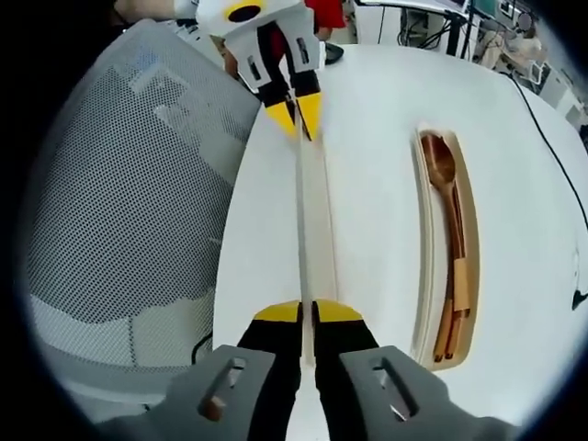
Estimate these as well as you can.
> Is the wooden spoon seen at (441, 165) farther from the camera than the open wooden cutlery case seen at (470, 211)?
yes
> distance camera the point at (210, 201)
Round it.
22 cm, roughly.
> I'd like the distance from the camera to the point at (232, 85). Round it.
23 cm from the camera.
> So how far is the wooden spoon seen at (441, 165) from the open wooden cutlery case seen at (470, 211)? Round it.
My estimate is 5 cm.
